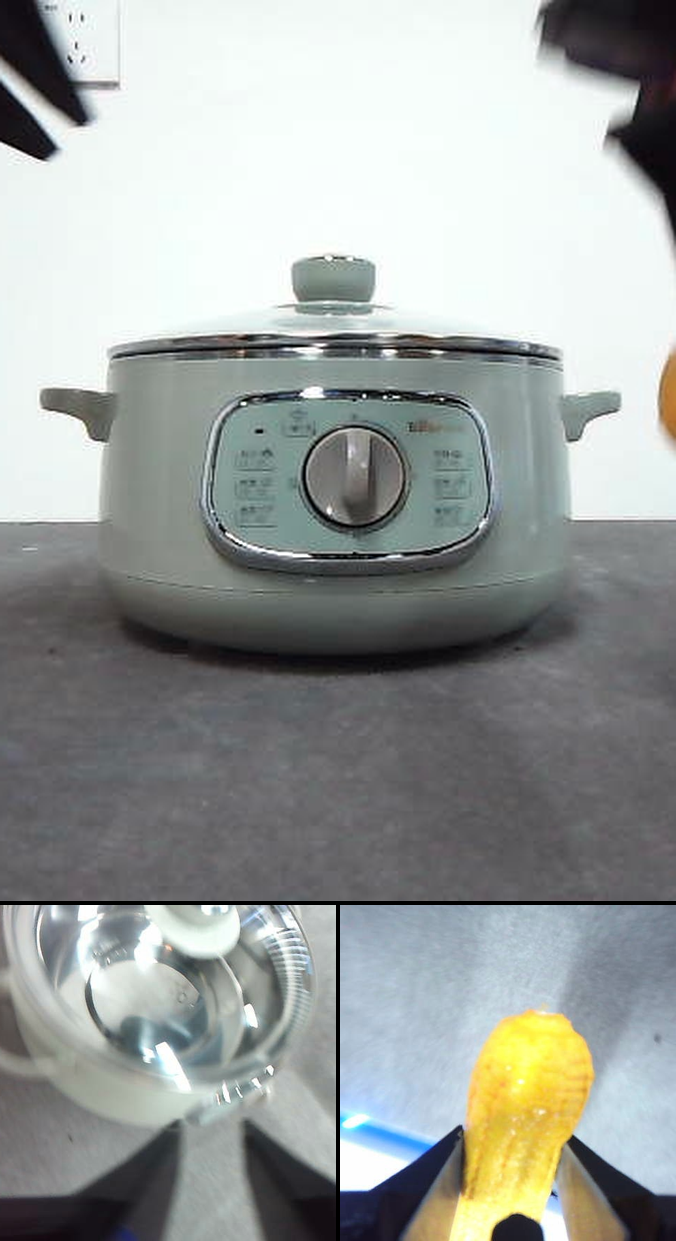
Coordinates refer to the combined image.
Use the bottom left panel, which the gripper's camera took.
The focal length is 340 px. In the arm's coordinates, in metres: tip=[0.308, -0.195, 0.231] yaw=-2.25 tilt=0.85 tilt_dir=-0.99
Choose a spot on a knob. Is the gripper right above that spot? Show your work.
Knob: pixel (191, 912)
Going straight down, the gripper lands at: (134, 1183)
Error right in the picture ≈ -0.004 m
Error up in the picture ≈ 0.145 m
Picture right, in the arm's axes = (cos(yaw), sin(yaw)) = (cos(-2.25), sin(-2.25)) = (-0.628, -0.778)
Picture up, in the arm's axes = (-sin(yaw), cos(yaw)) = (0.778, -0.628)
Move = error right × picture right + error up × picture up = -0.004 × (-0.628, -0.778) + 0.145 × (0.778, -0.628) = (0.115, -0.088) m
Target = tip + move = (0.308, -0.195) + (0.115, -0.088) = (0.423, -0.283) m
Length of the move = √(0.115² + (-0.088)²) = 0.145 m
Lined up (within 0.02 m)? 0.145 ≥ 0.02, so no
